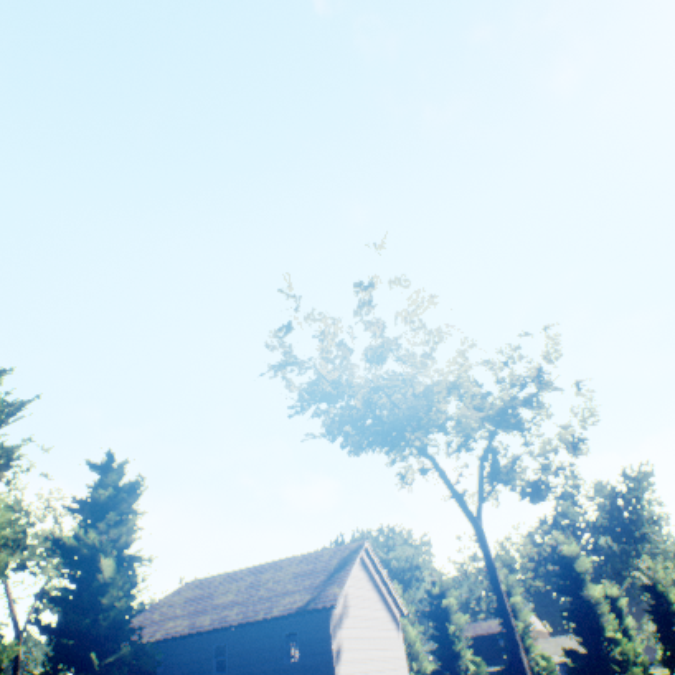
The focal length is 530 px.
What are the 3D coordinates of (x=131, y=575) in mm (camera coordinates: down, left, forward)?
(10174, 8683, 21437)

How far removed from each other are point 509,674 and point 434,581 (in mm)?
8781

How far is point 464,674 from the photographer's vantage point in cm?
4052

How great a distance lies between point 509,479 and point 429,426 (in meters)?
5.33

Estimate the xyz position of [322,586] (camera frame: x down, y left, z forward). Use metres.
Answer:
(15.11, 0.89, 30.32)

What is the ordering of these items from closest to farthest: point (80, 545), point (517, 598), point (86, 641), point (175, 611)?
point (86, 641)
point (80, 545)
point (175, 611)
point (517, 598)

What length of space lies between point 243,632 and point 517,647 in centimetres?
1583

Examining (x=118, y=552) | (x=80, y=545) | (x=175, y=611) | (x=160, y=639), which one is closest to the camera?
(x=80, y=545)

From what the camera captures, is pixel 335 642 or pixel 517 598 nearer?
pixel 335 642

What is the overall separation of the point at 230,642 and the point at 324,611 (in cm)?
663

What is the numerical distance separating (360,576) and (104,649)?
17563 millimetres

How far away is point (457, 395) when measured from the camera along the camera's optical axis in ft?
97.2

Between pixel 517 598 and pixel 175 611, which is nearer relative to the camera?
pixel 175 611

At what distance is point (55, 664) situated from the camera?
1761 centimetres

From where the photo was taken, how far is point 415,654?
60.7 m

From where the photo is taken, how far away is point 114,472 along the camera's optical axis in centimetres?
2242

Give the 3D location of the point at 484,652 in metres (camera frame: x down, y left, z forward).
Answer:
(40.33, -18.55, 63.50)

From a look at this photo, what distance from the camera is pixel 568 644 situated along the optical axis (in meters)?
65.2

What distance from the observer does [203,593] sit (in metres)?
36.3

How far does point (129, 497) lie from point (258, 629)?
1319 centimetres

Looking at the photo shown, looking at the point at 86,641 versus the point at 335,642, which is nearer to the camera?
the point at 86,641

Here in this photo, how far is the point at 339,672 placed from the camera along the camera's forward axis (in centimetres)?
2678

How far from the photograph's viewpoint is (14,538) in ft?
109
